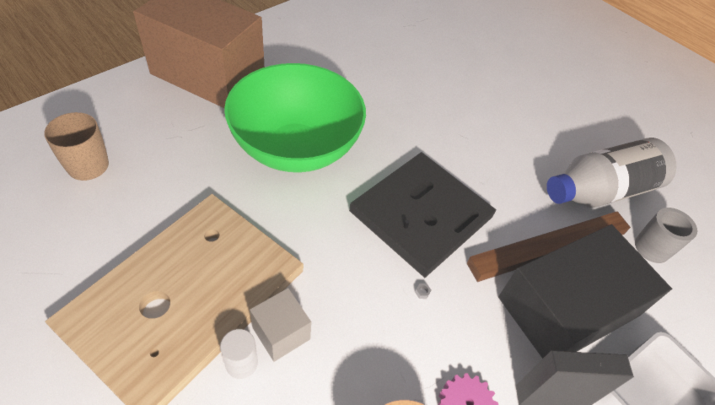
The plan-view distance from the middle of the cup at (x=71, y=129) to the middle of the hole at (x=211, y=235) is 171 millimetres.
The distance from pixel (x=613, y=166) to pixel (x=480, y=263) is 181 millimetres.
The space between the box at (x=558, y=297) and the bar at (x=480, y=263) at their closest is 8 millimetres.
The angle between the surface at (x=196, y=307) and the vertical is 90 degrees.
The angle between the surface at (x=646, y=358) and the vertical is 90 degrees.
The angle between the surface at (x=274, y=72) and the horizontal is 78 degrees.
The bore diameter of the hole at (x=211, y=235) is 14 millimetres.
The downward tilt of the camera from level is 52 degrees.
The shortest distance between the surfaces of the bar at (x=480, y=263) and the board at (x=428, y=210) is 17 millimetres.
